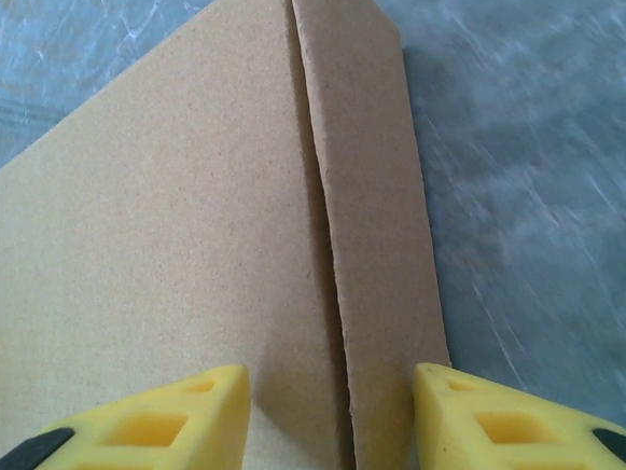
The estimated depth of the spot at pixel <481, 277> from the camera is 12cm.
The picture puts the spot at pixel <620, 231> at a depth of 10cm.
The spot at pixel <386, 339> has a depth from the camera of 10cm.
